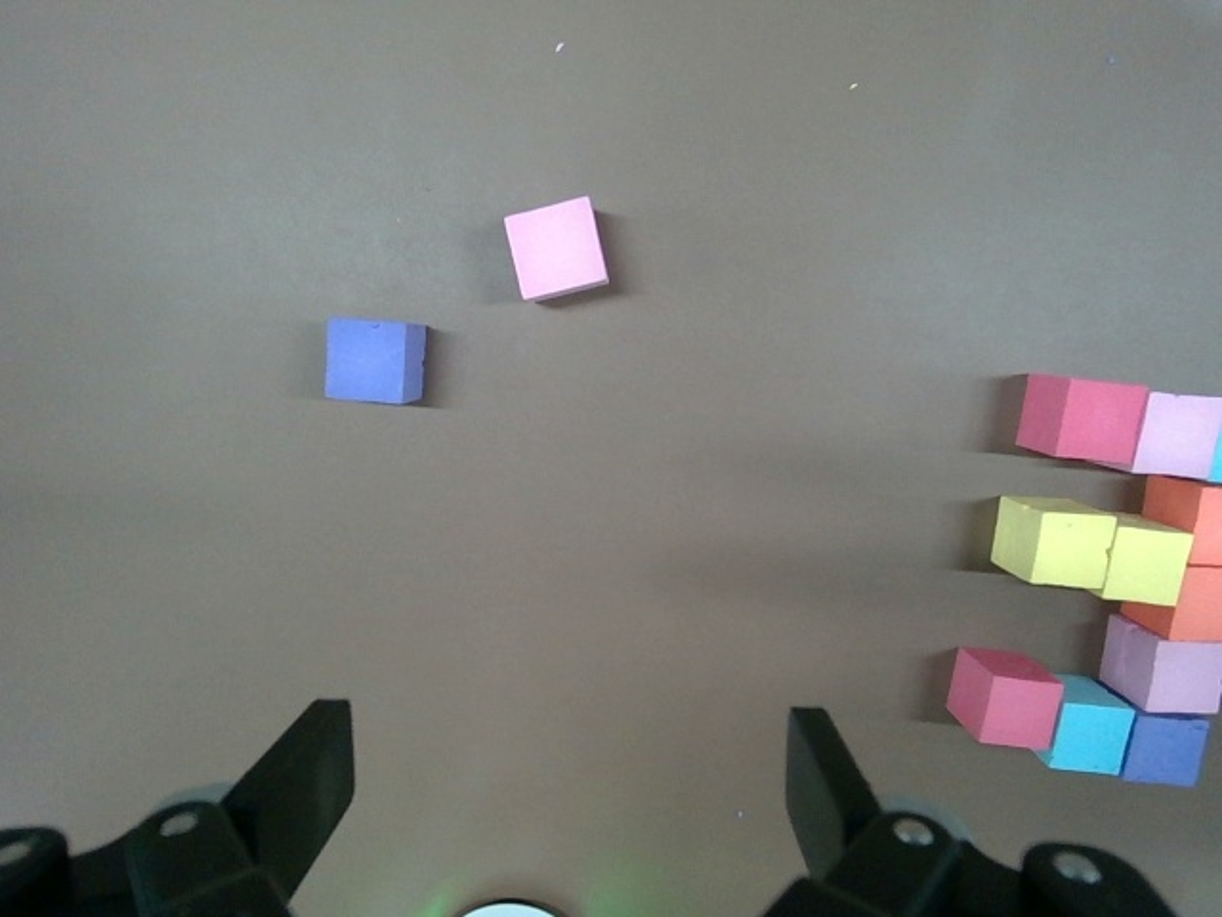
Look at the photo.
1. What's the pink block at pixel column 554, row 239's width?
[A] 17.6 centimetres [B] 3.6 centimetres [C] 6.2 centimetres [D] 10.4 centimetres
[C]
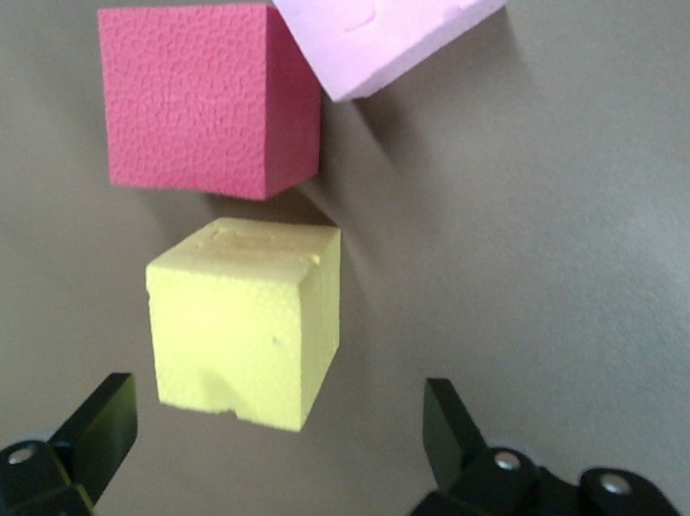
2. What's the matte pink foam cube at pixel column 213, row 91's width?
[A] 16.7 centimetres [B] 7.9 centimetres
[B]
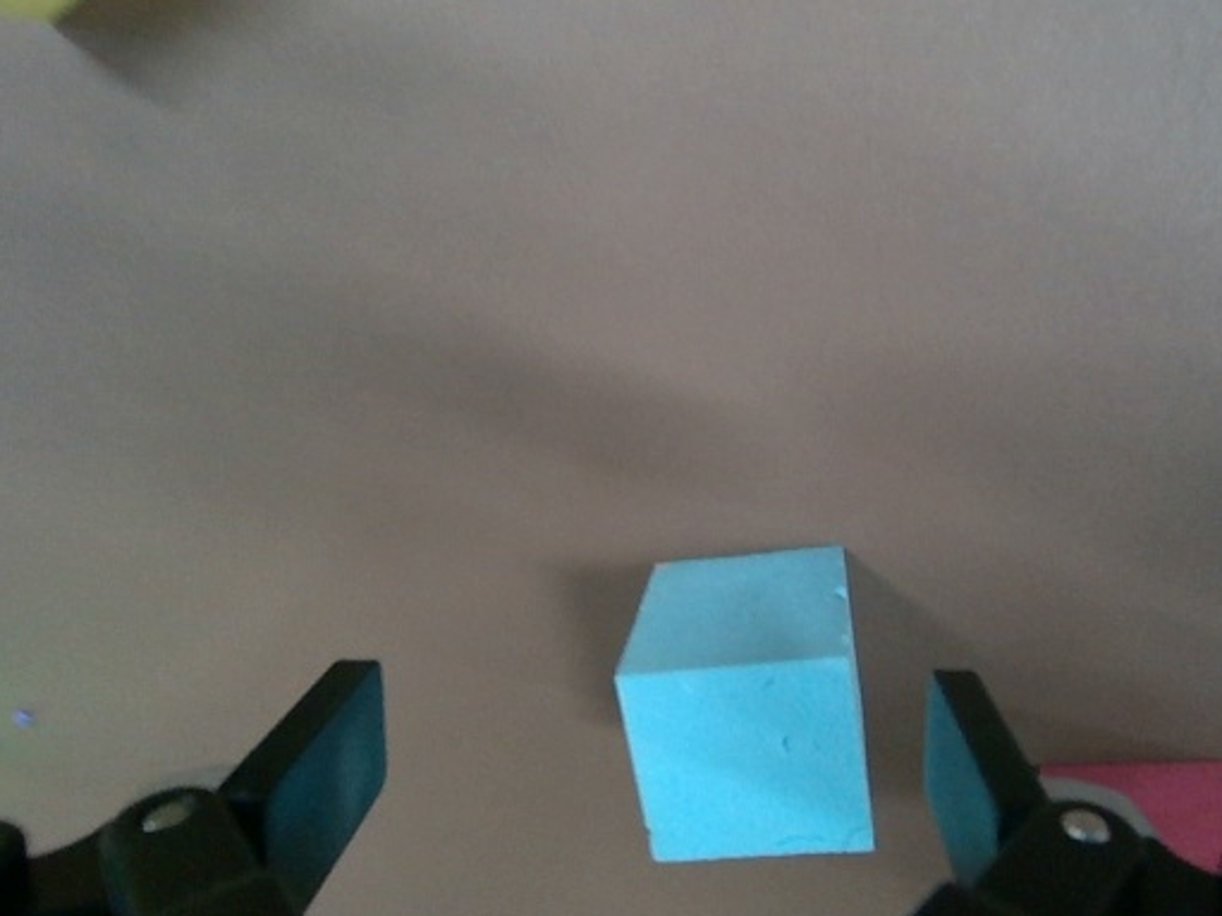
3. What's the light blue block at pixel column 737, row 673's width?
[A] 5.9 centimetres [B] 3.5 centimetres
[A]
